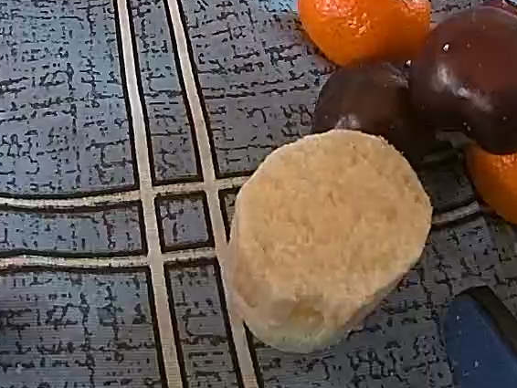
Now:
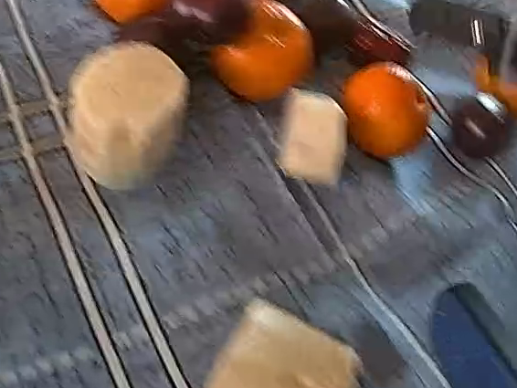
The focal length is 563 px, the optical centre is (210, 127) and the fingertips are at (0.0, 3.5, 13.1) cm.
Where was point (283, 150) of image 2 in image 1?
out of view
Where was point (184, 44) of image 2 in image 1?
[439, 138]
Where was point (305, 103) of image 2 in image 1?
out of view
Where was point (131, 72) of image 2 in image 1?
[341, 189]
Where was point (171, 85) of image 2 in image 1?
[408, 228]
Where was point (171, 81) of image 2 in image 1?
[408, 220]
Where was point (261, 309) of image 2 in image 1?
out of view
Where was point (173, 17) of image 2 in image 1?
[426, 88]
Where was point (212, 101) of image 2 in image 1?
[448, 208]
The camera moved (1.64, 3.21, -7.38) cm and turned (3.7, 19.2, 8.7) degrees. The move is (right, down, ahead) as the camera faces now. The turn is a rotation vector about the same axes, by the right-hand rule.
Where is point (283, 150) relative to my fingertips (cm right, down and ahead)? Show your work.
Match in image 1: out of view, so can't triangulate
Depth ≈ 18.5 cm
Right of the camera = (x - centre x) * depth / focal length = (283 - 210) * 18.5 / 563 = 2.4 cm
Down from the camera = (y - centre y) * depth / focal length = (150 - 127) * 18.5 / 563 = 0.8 cm
From the fingertips = (right, down, depth) - fingertips = (2.4, 0.8, 18.5) - (0.0, 3.5, 13.1) = (2.4, -2.7, 5.4) cm
Would closing now pinch that exact spot? no
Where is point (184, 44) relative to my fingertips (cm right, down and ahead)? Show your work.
Match in image 1: (439, 138)
Lens distortion: significant, but it mostly cancels in the depth
Without the rotation = (439, 138) rotated by (-3.7, -19.2, -8.7) degrees = (241, 154)
Parallax in y = 154 - 44 = 110 px
Pixels from centre = 154 - 127 = 27 px
Depth = (focal length * move down - pixels from centre * move ahead) / parallax = (563 * 3.21 - 27 * (-7.38)) / 110 = (1807.23 - (-199.26)) / 110 = 2006.49 / 110 = 18.2 cm
Right of the camera = (x - centre x) * depth / focal length = (184 - 210) * 18.2 / 563 = -0.8 cm
Down from the camera = (y - centre y) * depth / focal length = (44 - 127) * 18.2 / 563 = -2.7 cm
From the fingertips = (right, down, depth) - fingertips = (-0.8, -2.7, 18.2) - (0.0, 3.5, 13.1) = (-0.8, -6.2, 5.1) cm
Would closing now pinch that exact spot? no
